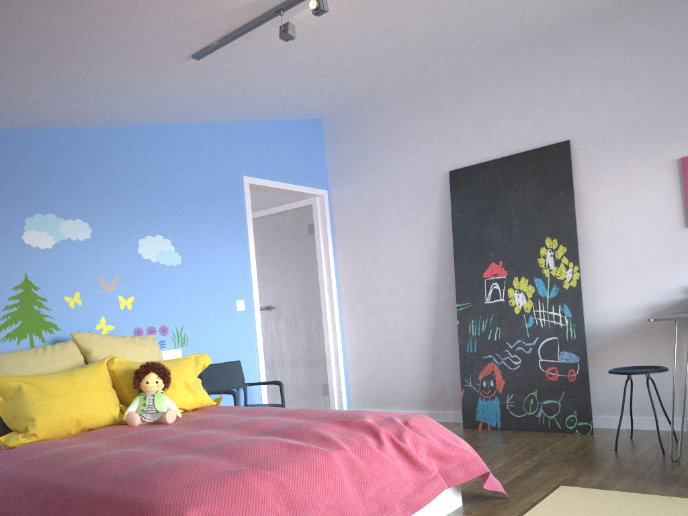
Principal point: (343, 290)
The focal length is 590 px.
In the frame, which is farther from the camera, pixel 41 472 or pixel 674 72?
pixel 674 72

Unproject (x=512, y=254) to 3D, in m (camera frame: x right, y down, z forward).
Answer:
(1.24, -0.27, 4.37)

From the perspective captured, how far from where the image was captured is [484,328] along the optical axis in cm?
447

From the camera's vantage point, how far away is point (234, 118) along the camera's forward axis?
15.3ft

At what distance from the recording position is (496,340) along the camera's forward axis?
173 inches

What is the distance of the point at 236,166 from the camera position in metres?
4.74

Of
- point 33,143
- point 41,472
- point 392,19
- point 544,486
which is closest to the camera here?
point 41,472

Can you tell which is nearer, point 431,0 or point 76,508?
point 76,508

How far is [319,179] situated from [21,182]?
8.77ft

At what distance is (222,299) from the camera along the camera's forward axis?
14.7ft

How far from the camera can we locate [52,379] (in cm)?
286

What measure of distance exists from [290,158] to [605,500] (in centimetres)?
373

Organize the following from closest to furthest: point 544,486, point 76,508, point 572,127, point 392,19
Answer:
point 76,508 → point 544,486 → point 392,19 → point 572,127

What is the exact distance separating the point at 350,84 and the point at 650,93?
2047 millimetres

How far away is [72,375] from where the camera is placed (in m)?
2.93

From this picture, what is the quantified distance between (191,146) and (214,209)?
49 centimetres

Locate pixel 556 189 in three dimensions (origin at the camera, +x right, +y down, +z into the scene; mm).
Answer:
(1501, -712, 4199)

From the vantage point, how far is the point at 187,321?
423 centimetres

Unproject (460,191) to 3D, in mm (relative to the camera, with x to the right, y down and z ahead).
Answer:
(918, -785, 4687)

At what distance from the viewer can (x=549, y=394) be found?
13.5ft

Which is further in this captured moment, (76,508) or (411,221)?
(411,221)

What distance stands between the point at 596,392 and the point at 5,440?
3.58 m

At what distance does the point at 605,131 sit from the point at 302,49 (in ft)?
7.13
